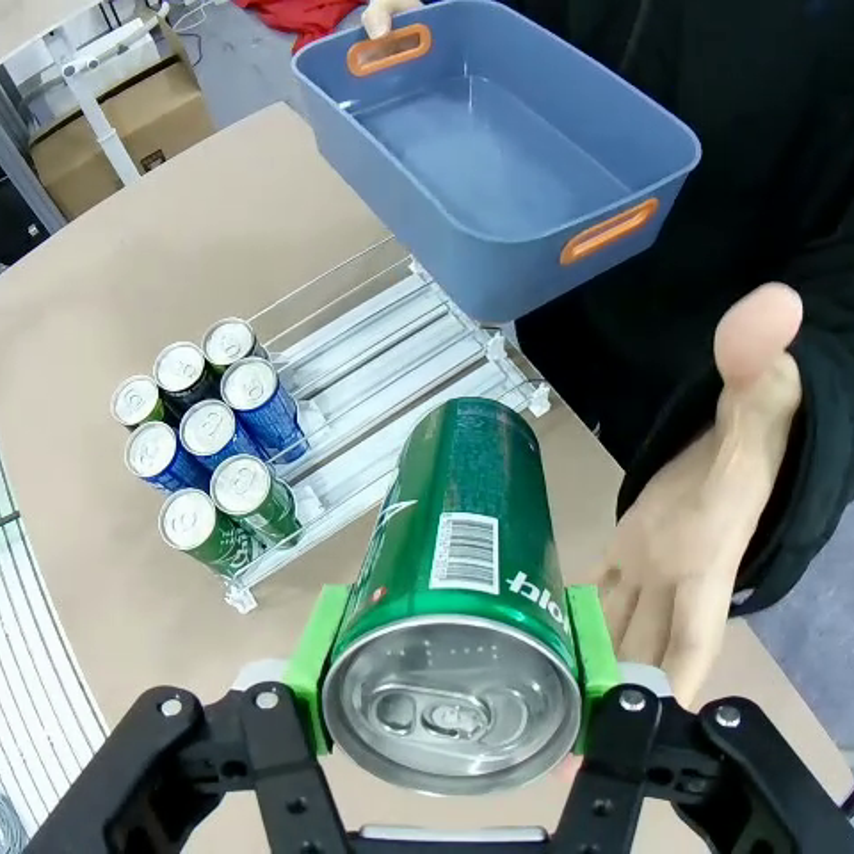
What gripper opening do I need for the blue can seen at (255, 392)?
approximately 5 cm
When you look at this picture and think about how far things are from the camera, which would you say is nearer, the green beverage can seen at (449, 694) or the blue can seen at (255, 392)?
the green beverage can
